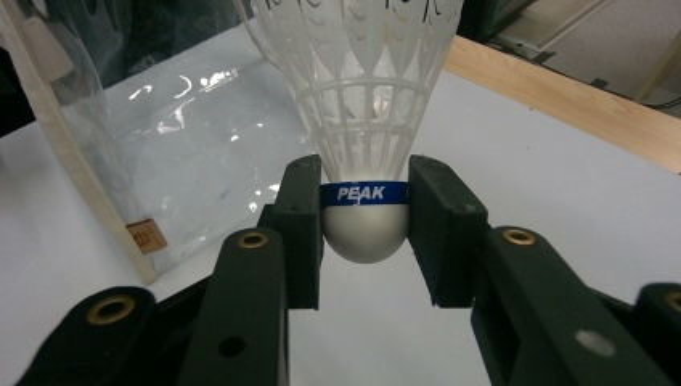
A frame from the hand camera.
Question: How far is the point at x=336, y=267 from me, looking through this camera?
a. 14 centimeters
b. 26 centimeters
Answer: b.

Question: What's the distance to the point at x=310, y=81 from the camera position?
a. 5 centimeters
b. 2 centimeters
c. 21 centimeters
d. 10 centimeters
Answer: d.

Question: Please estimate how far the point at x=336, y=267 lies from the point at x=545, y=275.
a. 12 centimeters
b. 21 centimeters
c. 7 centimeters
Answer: b.

